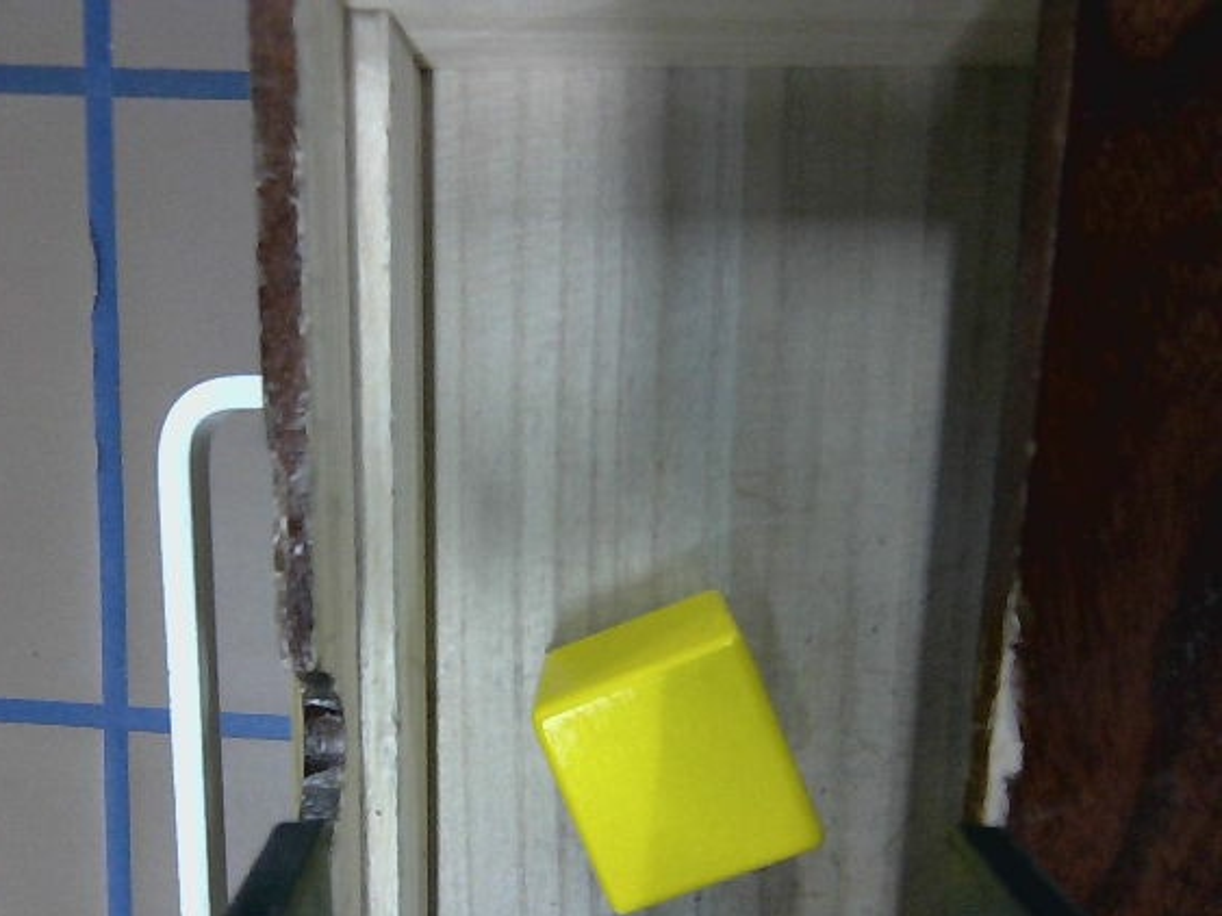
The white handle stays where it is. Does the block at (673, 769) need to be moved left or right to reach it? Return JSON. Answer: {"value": "left"}
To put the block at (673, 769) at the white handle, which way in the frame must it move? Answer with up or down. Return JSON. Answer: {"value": "up"}
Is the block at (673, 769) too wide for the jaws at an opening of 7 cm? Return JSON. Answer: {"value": false}
